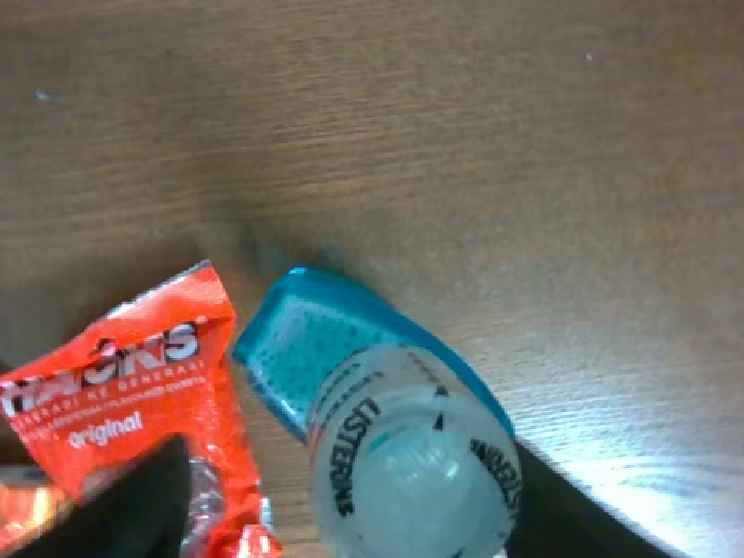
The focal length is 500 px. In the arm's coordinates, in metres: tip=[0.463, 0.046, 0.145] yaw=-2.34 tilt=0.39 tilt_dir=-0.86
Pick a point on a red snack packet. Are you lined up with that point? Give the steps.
Red snack packet: pixel (129, 386)
Spot straight below the gripper: (338, 462)
Error right in the picture ~ -0.085 m
Error up in the picture ~ -0.016 m (measured parallel to the ground, though from here the point appears above the landing spot)
Picture right, in the arm's axes = (cos(yaw), sin(yaw)) = (cos(-2.34), sin(-2.34)) = (-0.696, -0.718)
Picture up, in the arm's axes = (-sin(yaw), cos(yaw)) = (0.718, -0.696)
Move = error right * picture right + error up * picture up = -0.085 * (-0.696, -0.718) + (-0.016) * (0.718, -0.696) = (0.048, 0.072) m
New position = tip + move = (0.463, 0.046) + (0.048, 0.072) = (0.511, 0.118) m
Distance to move = sqrt(0.048**2 + 0.072**2) = 0.087 m
Lined up (within 0.02 m)? 0.087 >= 0.02, so no
